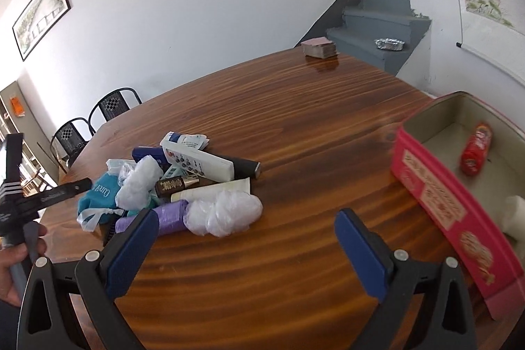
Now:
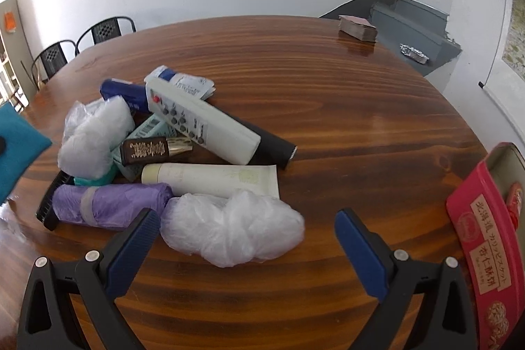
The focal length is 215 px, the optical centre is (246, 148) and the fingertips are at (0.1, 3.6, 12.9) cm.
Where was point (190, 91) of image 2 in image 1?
[191, 145]
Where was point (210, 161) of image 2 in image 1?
[209, 184]
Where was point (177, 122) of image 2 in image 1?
[186, 165]
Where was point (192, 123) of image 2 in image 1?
[193, 164]
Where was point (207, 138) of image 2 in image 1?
[204, 170]
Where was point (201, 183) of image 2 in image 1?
[204, 195]
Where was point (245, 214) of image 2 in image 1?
[224, 201]
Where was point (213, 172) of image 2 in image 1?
[209, 189]
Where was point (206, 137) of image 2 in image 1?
[203, 170]
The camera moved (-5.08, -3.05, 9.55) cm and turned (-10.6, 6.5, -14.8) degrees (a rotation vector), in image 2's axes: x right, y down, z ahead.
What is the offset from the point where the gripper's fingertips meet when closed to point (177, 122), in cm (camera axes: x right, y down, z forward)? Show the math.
Same point in image 1: (186, 165)
Lens distortion: too large to triangulate
Estimated depth ≈ 16.8 cm
Right of the camera ≈ -5.6 cm
Down from the camera ≈ -2.2 cm
From the fingertips = (right, down, depth) - fingertips = (-5.6, -2.2, 16.8) - (0.1, 3.6, 12.9) = (-5.7, -5.8, 3.9) cm
Would the fingertips close on that exact spot? no
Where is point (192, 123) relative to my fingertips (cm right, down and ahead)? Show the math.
Same point in image 1: (193, 164)
Lens distortion: small
Corrected for the turn = (193, 164) rotated by (10.6, -6.5, 14.8) degrees = (169, 106)
Disparity in x = 169 - 192 = -23 px
Pixels from centre = 169 - 246 = -77 px
Depth = (focal length · move right - pixels from centre · move ahead) / disparity = (215 · (-5.08) - (-77) · 9.55) / (-23) = (-1092.2 - (-735.35)) / (-23) = -356.85 / (-23) = 15.5 cm
Right of the camera ≈ -4.0 cm
Down from the camera ≈ -1.9 cm
From the fingertips = (right, down, depth) - fingertips = (-4.0, -1.9, 15.5) - (0.1, 3.6, 12.9) = (-4.1, -5.5, 2.6) cm
Would the fingertips close on that exact spot? no
